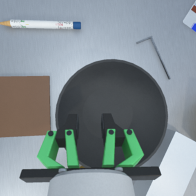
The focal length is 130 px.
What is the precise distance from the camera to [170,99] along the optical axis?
204mm

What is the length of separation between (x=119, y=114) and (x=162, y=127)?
57 millimetres

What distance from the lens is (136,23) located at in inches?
7.90

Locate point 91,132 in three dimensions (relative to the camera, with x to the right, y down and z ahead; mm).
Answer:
(-9, 49, 182)

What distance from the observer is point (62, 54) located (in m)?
0.184

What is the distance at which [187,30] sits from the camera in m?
0.212

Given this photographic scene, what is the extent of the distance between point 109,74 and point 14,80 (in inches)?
5.19

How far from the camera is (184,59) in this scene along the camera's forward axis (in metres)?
0.209

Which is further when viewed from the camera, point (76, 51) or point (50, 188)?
point (76, 51)

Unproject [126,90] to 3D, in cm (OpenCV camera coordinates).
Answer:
(4.0, -1.2, 18.7)

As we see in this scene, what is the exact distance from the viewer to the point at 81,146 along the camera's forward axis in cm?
16.3

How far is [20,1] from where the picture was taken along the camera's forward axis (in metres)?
0.178

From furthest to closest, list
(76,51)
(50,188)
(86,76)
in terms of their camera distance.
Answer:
(76,51) > (86,76) > (50,188)

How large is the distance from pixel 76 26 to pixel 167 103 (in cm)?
17.6

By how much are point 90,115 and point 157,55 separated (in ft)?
0.457

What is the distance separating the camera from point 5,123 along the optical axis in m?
0.167

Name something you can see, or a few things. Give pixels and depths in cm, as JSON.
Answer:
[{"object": "pen", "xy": [42, 24], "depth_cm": 17.2}, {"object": "bowl", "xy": [117, 98], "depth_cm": 18.8}, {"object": "hex key", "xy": [157, 53], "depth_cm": 20.1}, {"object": "tile", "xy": [18, 106], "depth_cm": 17.0}, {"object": "block", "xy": [172, 166], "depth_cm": 16.8}]
